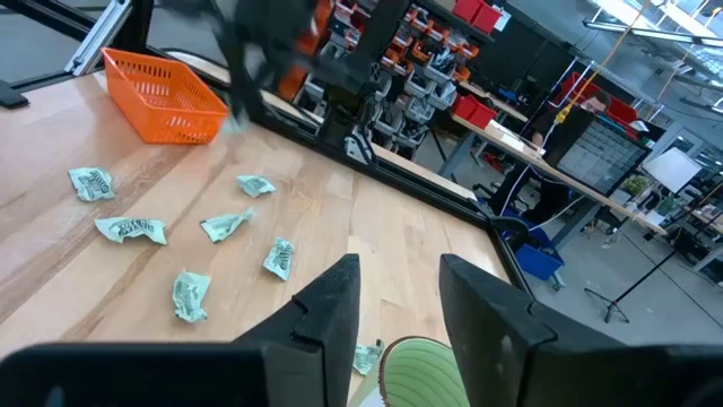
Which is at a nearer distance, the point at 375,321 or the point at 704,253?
the point at 375,321

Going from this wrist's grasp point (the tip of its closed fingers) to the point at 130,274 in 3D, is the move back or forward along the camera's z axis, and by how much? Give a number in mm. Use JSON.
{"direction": "forward", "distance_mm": 192}

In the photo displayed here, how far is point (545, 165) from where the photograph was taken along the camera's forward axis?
2.340m

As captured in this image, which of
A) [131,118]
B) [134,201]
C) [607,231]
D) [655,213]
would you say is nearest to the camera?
[134,201]

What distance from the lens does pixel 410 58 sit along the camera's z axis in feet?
6.857

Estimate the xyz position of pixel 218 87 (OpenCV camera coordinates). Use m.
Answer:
(-0.260, -0.212, 0.648)

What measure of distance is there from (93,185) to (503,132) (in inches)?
98.38

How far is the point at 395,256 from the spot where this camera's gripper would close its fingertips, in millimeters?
413

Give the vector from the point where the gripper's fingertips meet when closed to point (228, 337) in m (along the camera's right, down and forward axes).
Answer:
(-0.122, 0.089, 0.190)

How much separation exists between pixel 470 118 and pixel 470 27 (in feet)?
1.648

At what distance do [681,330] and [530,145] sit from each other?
2.512 m

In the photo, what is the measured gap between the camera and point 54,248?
0.287m

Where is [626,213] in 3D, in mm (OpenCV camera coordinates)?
(1809, 44, 2491)

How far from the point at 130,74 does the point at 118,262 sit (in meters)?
0.339

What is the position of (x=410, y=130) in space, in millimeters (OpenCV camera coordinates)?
(293, -477, 2289)

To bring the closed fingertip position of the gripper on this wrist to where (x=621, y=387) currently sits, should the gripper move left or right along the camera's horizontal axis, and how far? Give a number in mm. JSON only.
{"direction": "right", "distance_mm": 19}

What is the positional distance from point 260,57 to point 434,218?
0.430 metres

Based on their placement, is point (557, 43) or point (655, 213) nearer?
point (655, 213)

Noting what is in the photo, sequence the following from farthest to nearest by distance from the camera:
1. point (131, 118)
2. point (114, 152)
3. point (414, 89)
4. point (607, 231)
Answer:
point (607, 231) > point (414, 89) > point (131, 118) > point (114, 152)

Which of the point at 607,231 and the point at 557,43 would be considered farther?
the point at 607,231

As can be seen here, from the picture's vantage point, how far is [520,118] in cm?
383.8

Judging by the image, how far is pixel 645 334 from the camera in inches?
114.95

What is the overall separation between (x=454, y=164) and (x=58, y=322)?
2621 millimetres

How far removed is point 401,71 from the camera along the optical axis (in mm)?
2111

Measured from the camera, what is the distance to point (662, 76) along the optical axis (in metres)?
4.251

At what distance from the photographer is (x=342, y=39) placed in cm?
219.4

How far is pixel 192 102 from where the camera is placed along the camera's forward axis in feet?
1.779
